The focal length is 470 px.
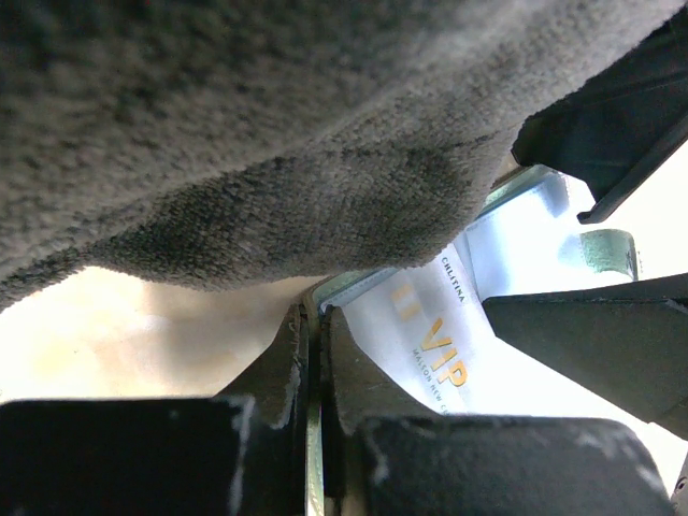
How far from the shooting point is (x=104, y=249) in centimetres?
7.1

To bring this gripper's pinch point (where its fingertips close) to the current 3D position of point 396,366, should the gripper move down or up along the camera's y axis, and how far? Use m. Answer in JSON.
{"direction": "down", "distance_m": 0.019}

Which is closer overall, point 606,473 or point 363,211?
point 606,473

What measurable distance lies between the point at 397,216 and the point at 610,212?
127mm

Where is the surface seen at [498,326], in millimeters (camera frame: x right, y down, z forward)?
(59, 26, 181)

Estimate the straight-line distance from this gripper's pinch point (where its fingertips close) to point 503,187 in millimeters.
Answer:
91

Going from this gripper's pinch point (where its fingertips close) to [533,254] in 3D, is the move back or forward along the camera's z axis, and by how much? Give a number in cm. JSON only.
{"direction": "forward", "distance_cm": 4.5}

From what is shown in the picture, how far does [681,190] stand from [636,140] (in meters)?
0.123

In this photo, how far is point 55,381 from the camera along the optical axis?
4.44 inches

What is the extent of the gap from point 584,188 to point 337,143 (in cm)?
17.0

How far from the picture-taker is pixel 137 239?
0.072 metres

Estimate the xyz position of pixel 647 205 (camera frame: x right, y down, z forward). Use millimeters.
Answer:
(149, -26, 236)

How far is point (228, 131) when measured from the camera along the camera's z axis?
0.045 metres

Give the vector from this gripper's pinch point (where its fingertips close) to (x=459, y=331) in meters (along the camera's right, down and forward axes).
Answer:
(0.052, 0.008, 0.029)

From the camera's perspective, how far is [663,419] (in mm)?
160

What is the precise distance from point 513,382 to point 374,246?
0.428 feet

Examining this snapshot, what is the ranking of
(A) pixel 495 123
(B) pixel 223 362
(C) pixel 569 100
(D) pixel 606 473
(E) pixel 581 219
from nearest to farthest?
(D) pixel 606 473, (A) pixel 495 123, (B) pixel 223 362, (C) pixel 569 100, (E) pixel 581 219

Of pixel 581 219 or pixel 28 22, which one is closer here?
pixel 28 22

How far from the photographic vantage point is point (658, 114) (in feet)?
0.481

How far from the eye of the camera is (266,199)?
70 millimetres

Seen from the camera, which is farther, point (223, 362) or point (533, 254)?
point (533, 254)

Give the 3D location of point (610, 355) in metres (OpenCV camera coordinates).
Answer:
(0.088, 0.032, 0.158)

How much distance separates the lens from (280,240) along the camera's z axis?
7.9 centimetres

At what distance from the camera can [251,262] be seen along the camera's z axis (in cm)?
8.0

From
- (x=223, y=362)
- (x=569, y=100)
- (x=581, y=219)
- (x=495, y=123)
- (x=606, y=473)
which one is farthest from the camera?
(x=581, y=219)

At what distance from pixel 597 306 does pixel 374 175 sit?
109 mm

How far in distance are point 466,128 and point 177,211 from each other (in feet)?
0.152
